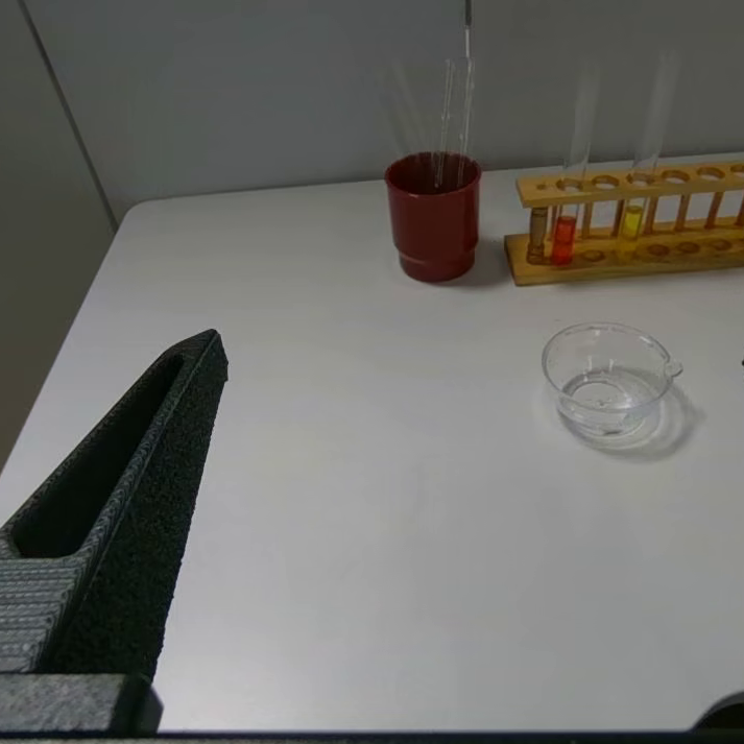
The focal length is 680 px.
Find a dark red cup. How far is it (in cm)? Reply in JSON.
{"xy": [434, 210], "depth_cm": 54.1}
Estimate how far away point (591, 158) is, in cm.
75.3
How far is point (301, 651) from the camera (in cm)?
36.4
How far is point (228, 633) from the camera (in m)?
0.37
